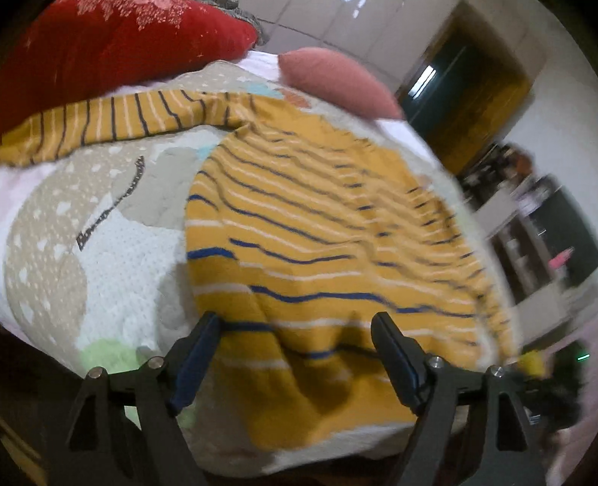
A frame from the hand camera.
Euclidean distance the spot at (461,318) to the mustard-yellow knit sweater at (317,239) - 20.5 centimetres
3D dist the patterned quilt at (109,270) to the spot at (449,162) - 304.9 centimetres
Euclidean the spot at (334,352)–the spot at (299,358) - 2.3 centimetres
the spot at (105,199) to the spot at (482,244) dist - 73.0 centimetres
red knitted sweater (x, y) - not found
